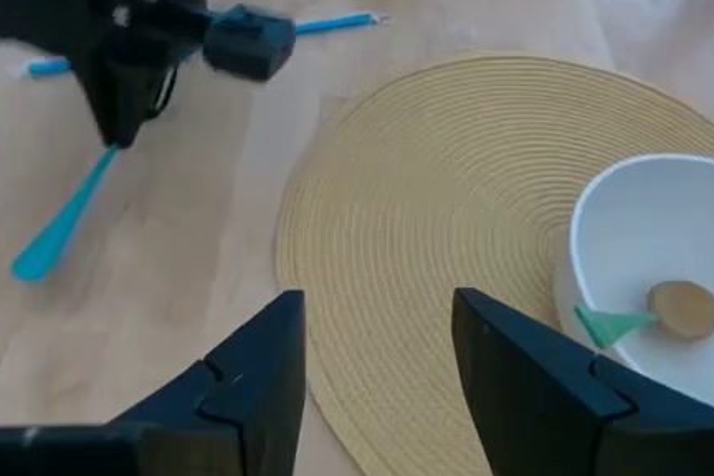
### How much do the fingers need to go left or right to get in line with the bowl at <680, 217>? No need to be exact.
right: 19 centimetres

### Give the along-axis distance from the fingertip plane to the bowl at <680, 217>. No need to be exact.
18 centimetres

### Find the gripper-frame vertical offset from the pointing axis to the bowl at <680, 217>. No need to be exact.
down: 5 centimetres

